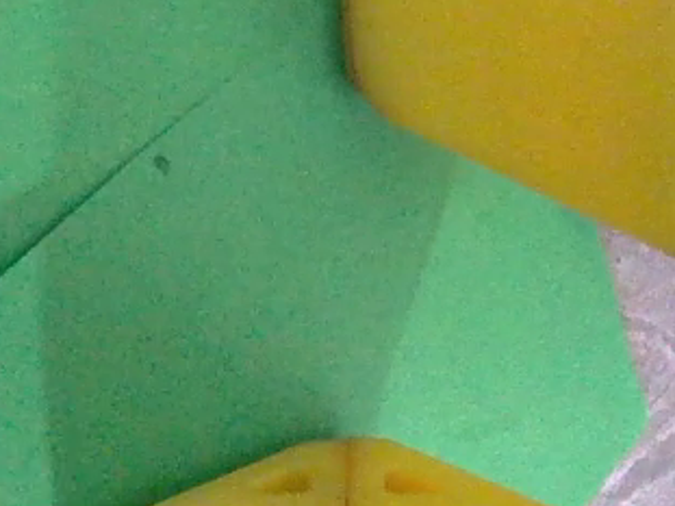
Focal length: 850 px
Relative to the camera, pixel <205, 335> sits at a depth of 0.080 m.
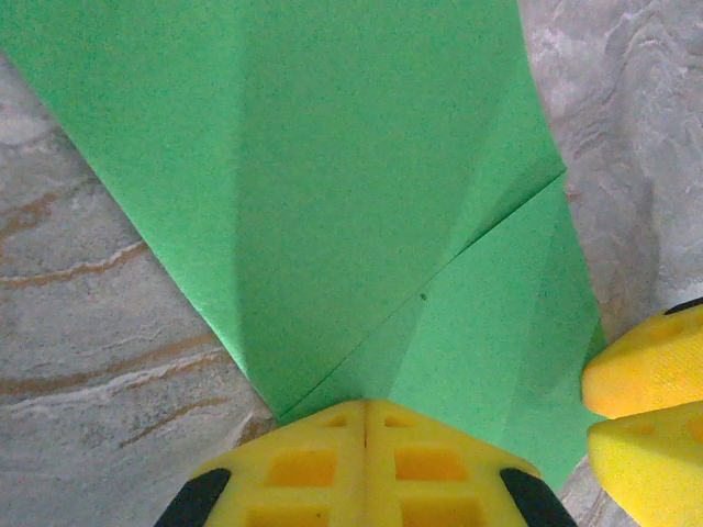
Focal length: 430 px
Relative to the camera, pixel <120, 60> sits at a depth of 0.063 m.
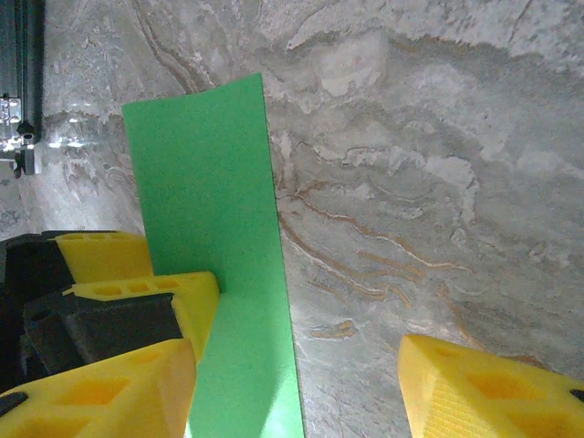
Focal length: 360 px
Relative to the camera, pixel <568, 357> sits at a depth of 0.082 m.
